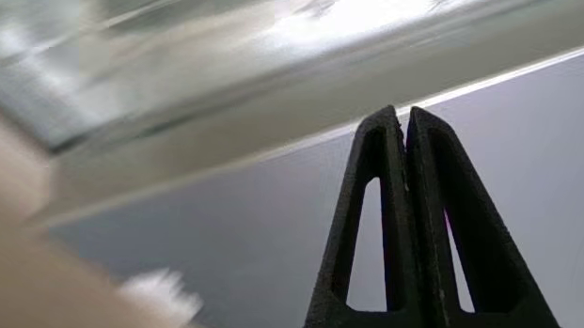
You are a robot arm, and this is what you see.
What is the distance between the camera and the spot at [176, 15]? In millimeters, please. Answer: Approximately 379 mm
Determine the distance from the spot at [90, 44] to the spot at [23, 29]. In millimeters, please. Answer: Approximately 38 mm
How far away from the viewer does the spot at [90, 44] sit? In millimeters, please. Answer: Approximately 393 mm
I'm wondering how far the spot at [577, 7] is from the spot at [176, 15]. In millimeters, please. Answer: Approximately 244 mm
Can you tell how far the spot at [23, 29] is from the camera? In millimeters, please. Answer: Approximately 378 mm
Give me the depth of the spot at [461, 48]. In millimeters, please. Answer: Approximately 367 mm
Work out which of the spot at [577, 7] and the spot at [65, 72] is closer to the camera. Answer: The spot at [577, 7]
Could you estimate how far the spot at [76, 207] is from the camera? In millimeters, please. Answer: Approximately 412 mm
